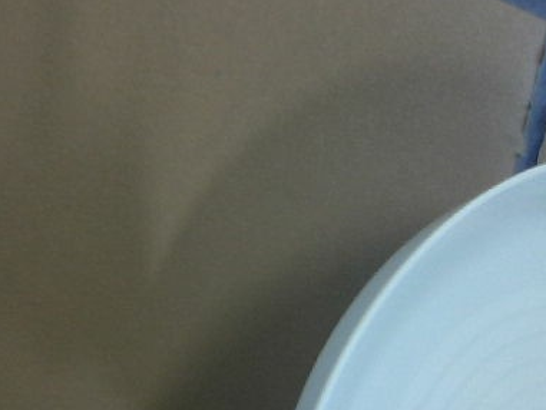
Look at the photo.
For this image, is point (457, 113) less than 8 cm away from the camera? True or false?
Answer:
false
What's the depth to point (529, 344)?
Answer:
20.5 cm from the camera.
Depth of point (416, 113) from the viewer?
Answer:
Depth: 19.3 cm.
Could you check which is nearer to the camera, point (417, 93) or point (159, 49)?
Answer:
Closer: point (159, 49)
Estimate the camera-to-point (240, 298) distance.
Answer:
It's about 17.3 cm away.
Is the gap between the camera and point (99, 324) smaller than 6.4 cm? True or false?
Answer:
false
